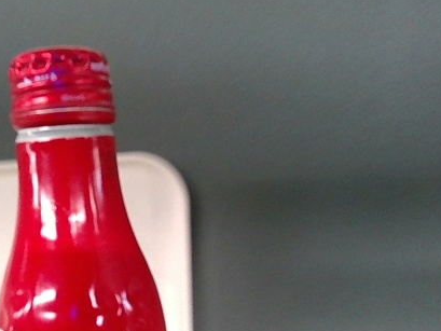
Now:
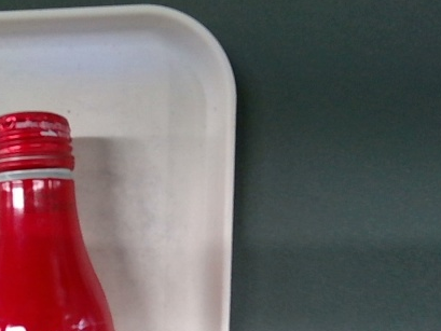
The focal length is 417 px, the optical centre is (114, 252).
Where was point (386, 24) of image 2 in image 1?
[283, 148]
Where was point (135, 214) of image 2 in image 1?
hidden
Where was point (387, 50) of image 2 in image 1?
[285, 163]
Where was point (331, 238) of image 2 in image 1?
[258, 280]
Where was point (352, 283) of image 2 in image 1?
[273, 307]
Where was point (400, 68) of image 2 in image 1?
[293, 174]
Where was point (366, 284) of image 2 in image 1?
[282, 308]
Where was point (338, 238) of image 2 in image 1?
[262, 280]
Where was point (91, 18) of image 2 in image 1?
hidden
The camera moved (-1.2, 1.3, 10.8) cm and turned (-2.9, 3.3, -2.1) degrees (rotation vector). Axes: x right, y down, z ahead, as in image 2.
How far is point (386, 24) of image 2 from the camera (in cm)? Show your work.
Same point in image 1: (283, 148)
Lens distortion: small
Without the rotation = (283, 148) rotated by (2.9, -3.3, 2.1) degrees = (262, 134)
Parallax in x = 262 − 386 = -124 px
Pixels from centre = 262 − 114 = 148 px
Depth = (focal length × move right − pixels from centre × move ahead) ÷ parallax = (417 × (-1.2) − 148 × 10.8) ÷ (-124) = (-500.4 − 1598.4) ÷ (-124) = -2098.8 ÷ (-124) = 16.9 cm
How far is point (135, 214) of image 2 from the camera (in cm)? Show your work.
Same point in image 1: hidden, so can't triangulate
Depth by eye ≈ 17.7 cm
